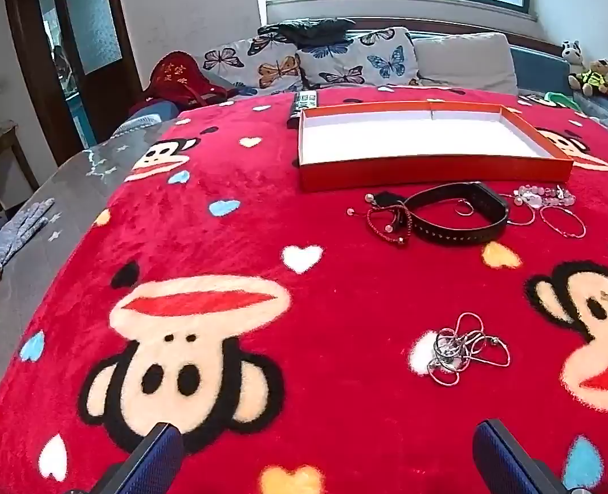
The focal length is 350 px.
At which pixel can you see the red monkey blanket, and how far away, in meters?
[314,278], 0.237 meters

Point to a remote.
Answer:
(304, 105)

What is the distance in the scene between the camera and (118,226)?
0.341 m

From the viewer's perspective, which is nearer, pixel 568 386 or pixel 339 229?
pixel 568 386

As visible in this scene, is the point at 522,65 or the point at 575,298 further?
the point at 522,65

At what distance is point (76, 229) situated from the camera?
14.80 inches

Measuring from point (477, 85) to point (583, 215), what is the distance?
1.737 metres

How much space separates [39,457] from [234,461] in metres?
0.145

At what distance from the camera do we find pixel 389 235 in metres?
0.265

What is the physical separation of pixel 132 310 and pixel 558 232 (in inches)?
14.05

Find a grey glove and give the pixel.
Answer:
[17,236]

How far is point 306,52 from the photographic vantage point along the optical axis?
1.652m

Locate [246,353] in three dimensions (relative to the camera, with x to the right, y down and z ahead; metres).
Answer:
(-0.034, 0.061, 0.196)

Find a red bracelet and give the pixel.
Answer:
[386, 221]

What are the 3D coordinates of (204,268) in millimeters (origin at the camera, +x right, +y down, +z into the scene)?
(-76, 14, 262)

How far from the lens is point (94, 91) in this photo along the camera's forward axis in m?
2.212

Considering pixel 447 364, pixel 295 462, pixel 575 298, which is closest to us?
pixel 295 462

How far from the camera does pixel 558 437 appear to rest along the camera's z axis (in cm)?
12.6

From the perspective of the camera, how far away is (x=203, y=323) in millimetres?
218

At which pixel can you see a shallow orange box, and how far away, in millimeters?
(435,176), 322 millimeters

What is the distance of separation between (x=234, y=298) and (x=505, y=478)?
194 millimetres

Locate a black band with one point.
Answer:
(463, 221)

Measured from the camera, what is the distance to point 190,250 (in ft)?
0.925
